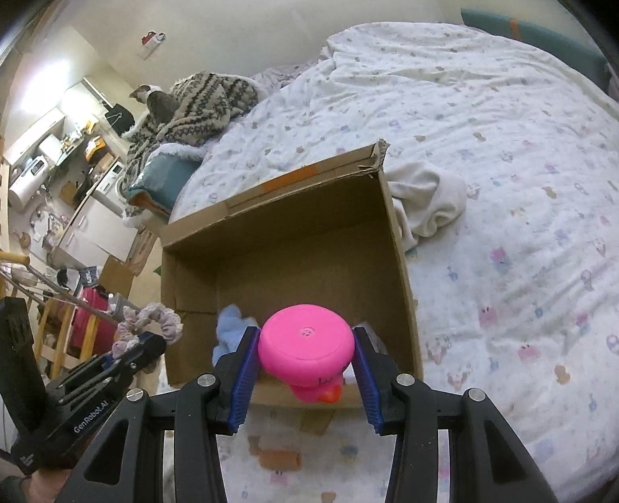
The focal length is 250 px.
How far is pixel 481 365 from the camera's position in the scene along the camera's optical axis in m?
0.185

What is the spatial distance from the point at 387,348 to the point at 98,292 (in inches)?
88.61

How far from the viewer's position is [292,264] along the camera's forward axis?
0.319m

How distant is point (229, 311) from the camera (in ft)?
0.949

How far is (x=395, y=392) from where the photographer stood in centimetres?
6.7

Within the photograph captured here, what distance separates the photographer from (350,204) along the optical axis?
241 millimetres

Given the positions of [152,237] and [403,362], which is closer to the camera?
[403,362]

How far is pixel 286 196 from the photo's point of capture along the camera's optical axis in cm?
21.9

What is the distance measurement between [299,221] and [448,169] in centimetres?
25.0

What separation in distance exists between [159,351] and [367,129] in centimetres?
55.2

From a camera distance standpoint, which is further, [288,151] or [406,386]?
[288,151]

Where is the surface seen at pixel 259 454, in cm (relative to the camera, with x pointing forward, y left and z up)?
(21.7, 6.0, -24.2)

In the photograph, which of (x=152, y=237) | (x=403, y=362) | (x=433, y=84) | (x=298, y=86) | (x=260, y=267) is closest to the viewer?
(x=403, y=362)

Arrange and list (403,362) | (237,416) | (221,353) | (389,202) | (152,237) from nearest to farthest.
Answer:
(237,416) → (389,202) → (403,362) → (221,353) → (152,237)

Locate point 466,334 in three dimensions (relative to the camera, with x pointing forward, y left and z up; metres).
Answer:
(0.216, -0.171, -0.086)

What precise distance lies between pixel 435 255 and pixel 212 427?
0.290 m

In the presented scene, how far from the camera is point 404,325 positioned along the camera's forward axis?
0.242m

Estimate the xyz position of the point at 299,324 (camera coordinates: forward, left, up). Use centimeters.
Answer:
(11.2, 0.5, -3.4)

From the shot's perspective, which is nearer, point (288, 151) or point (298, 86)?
point (288, 151)

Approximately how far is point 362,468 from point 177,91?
4.405ft

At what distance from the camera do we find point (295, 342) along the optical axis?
10.1 cm

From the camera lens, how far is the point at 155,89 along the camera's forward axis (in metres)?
0.702

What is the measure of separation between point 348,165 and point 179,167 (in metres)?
0.532
